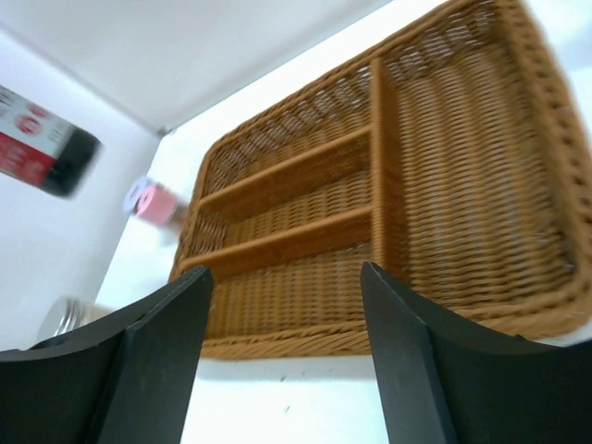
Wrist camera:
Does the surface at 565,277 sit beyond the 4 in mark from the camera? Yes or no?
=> yes
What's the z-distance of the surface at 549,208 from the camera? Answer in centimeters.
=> about 24.1 cm
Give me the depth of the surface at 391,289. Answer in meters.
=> about 0.109 m
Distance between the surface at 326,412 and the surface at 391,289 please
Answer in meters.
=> about 0.224 m
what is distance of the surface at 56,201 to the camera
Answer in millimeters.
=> about 745 mm
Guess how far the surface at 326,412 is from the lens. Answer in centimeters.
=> about 29.1 cm
